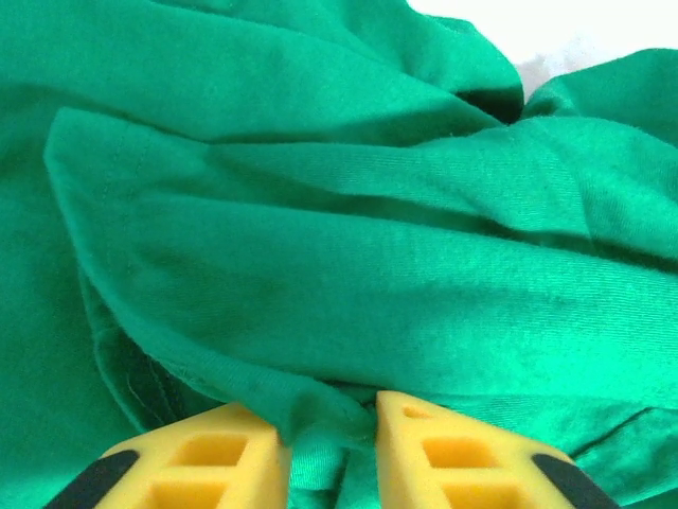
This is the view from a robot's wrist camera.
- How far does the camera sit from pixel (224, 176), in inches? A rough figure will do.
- Approximately 4 inches.
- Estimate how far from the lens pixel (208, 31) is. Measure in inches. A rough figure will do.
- Approximately 4 inches.
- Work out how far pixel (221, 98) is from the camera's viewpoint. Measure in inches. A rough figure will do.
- Approximately 4 inches.
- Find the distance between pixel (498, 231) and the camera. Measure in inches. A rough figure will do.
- Approximately 4 inches.
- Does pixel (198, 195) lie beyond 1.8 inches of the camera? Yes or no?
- Yes.
